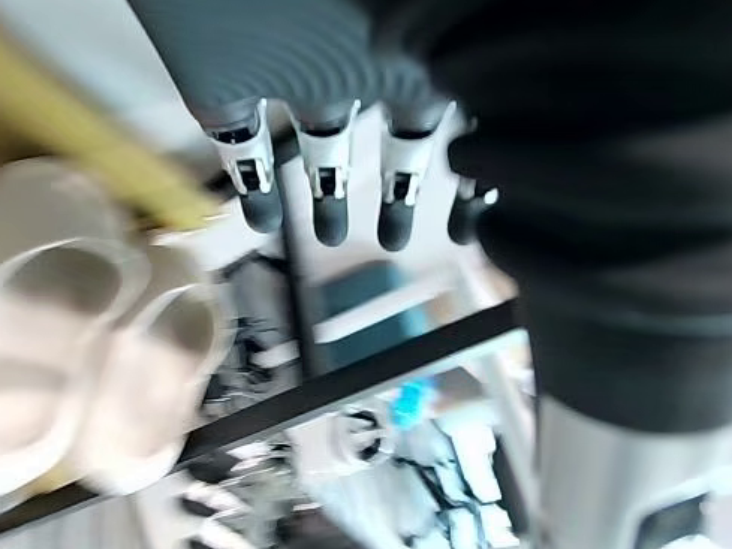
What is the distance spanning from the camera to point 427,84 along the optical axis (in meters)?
0.072

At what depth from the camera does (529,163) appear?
5.8 centimetres

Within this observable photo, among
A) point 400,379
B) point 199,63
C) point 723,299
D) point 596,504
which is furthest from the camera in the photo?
point 400,379

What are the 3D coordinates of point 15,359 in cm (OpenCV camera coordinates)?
(-22.2, 5.5, 31.0)

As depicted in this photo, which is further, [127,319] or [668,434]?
[127,319]

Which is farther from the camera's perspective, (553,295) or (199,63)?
(199,63)

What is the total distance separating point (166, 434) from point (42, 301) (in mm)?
128

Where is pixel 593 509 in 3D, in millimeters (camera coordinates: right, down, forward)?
(82, 85, 157)

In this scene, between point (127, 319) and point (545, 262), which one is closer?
point (545, 262)

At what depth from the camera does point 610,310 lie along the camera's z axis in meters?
0.058

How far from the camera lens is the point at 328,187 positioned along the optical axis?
0.177 m

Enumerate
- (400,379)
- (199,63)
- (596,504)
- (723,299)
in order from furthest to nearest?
(400,379) → (596,504) → (199,63) → (723,299)

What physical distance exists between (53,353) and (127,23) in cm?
23.2

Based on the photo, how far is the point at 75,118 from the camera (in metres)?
0.344

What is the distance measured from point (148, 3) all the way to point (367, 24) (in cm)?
3.9

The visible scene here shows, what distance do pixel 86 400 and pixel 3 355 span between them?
5.6 cm

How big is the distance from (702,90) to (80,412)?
0.377 m

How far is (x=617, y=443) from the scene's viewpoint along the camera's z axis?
0.452 ft

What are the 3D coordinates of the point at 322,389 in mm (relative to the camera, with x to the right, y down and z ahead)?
(-31, 83, 329)

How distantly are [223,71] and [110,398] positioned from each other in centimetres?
32.7

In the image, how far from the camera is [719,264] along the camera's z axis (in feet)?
0.164

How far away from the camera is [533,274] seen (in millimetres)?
64

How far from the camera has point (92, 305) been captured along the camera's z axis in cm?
34.9
